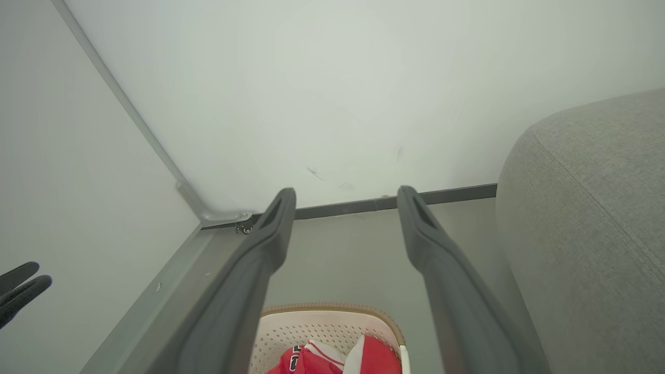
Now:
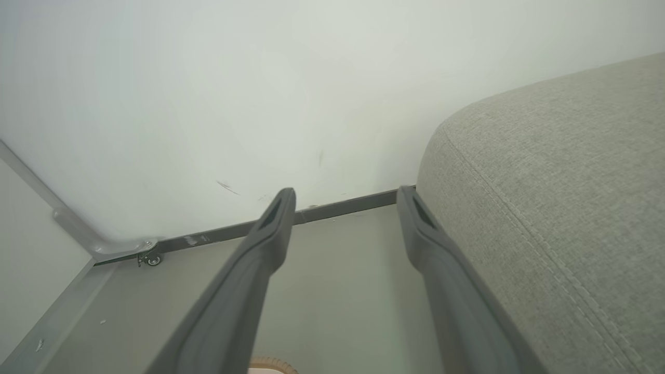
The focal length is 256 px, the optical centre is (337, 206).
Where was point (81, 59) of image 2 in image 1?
[217, 63]
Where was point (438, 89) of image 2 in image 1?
[525, 93]
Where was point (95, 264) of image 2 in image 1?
[202, 228]
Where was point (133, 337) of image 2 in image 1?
hidden
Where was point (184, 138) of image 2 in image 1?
[287, 130]
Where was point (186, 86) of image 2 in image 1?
[296, 87]
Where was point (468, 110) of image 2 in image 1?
[560, 117]
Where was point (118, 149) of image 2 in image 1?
[233, 136]
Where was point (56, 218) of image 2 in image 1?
[178, 188]
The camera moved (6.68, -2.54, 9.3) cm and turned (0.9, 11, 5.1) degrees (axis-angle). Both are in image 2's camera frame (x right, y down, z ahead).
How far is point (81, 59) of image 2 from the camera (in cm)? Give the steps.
Match in image 1: (217, 63)
Lens distortion: too large to triangulate
Depth ≈ 49.2 cm
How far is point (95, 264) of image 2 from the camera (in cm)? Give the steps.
Match in image 1: (202, 228)
Lens distortion: too large to triangulate
Depth ≈ 75.6 cm
